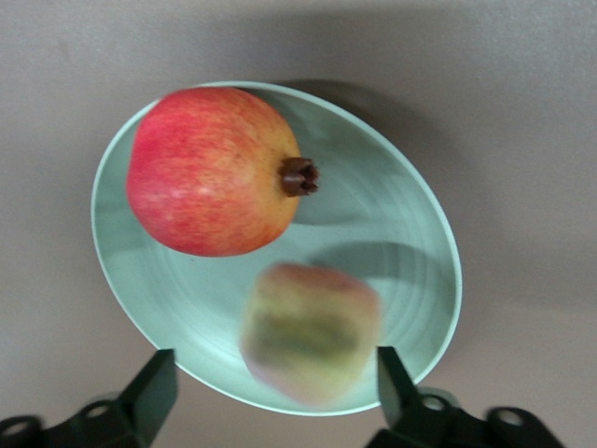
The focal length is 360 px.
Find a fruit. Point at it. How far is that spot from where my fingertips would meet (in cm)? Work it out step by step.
Where the fingertips would meet: at (277, 357), depth ≈ 16.4 cm
Fruit: at (218, 176), depth ≈ 14.4 cm
Forward = object depth - fingertip depth = 14.4 - 16.4 = -2.0 cm
Right of the fingertips ≈ -2.2 cm
Down from the fingertips ≈ -7.9 cm
Straight-line distance = sqrt(forward^2 + right^2 + down^2) = sqrt((-2.0)^2 + (-2.2)^2 + (-7.9)^2) = 8.4 cm
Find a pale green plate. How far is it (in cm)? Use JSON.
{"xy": [374, 223], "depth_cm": 19.7}
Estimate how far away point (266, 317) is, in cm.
23.3
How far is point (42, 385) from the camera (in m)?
0.41
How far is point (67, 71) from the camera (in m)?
0.22
